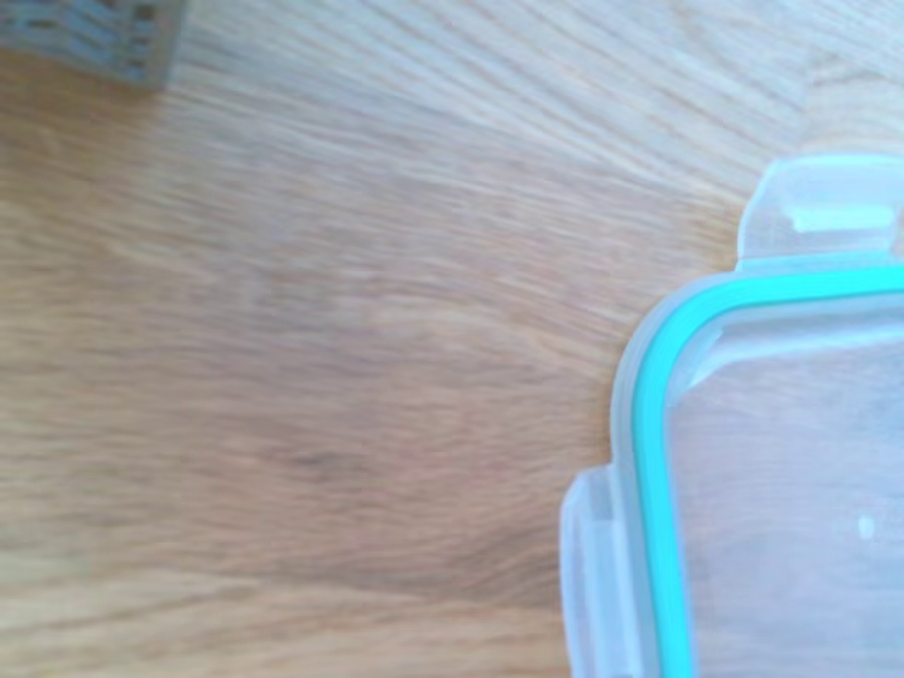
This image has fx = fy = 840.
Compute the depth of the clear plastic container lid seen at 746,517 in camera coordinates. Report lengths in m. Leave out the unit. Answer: 0.205
